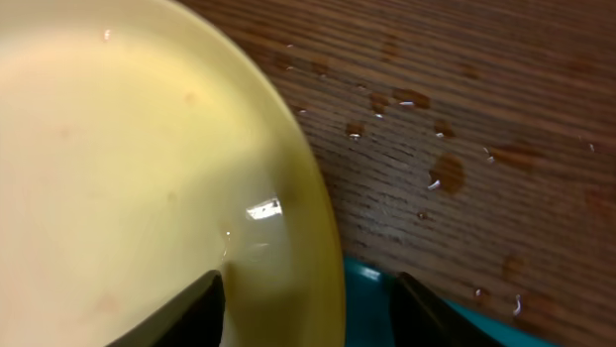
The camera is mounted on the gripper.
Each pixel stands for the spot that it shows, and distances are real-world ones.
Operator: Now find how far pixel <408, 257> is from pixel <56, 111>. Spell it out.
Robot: thirteen centimetres
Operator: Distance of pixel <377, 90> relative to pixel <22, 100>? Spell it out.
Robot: thirteen centimetres
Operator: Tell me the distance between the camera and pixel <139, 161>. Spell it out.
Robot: eleven centimetres
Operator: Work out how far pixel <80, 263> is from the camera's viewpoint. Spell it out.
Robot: eleven centimetres
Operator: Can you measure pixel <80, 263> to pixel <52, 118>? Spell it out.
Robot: five centimetres
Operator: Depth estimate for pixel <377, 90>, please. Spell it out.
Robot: twelve centimetres
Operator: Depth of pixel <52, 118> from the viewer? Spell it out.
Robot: eleven centimetres
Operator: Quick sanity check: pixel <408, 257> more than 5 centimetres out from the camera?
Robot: yes
